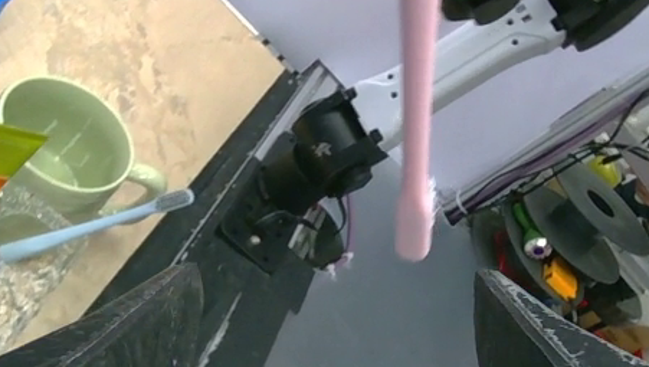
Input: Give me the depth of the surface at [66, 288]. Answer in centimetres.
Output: Around 46.1 cm.
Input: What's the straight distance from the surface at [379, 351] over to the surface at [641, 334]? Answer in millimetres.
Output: I'd say 2641 mm.
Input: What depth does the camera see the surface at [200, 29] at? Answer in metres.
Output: 0.748 m or so.
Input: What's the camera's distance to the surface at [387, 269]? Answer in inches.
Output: Its depth is about 29.4 in.
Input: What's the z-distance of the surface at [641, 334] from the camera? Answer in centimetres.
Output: 281.1 cm, roughly.
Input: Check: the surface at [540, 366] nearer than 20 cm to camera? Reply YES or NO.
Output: YES
